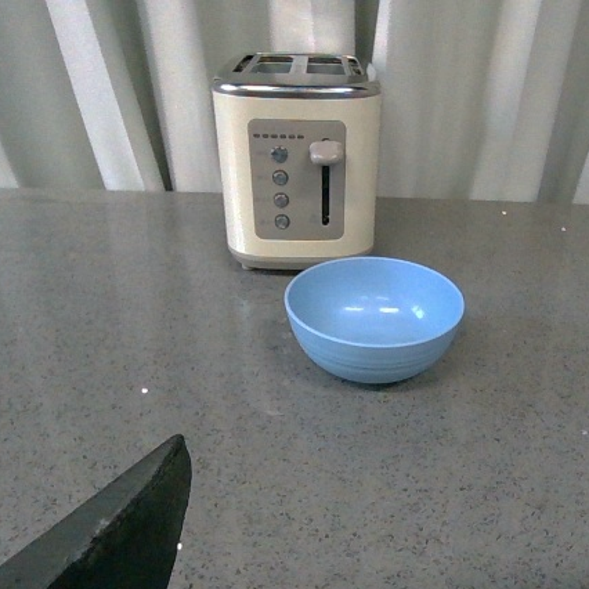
The gap between the jaw tips and the blue bowl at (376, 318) is about 14.9 inches.
